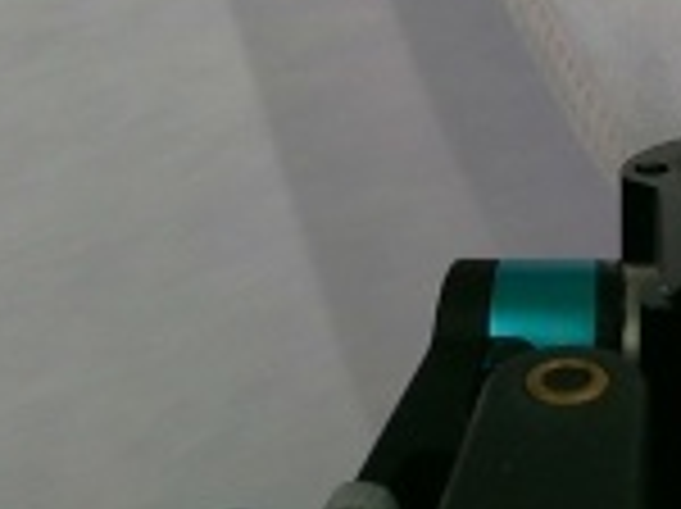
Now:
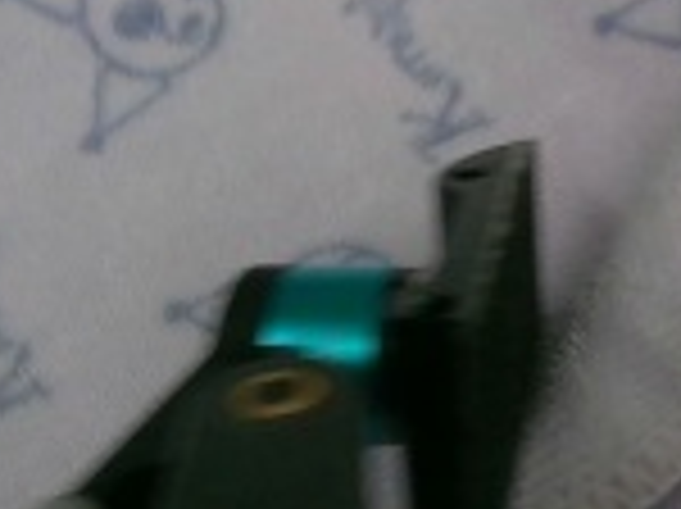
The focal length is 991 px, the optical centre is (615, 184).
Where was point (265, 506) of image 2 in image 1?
on the gripper
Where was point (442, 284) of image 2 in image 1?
on the gripper
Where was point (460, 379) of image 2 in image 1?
on the gripper
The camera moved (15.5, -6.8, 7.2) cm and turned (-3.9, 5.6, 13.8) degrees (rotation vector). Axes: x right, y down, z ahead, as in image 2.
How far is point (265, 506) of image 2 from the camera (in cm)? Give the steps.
Match in image 1: it moves with the camera, so can't triangulate
Depth ≈ 5.8 cm
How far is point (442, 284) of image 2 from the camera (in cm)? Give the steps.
Match in image 1: it moves with the camera, so can't triangulate
Depth ≈ 7.7 cm
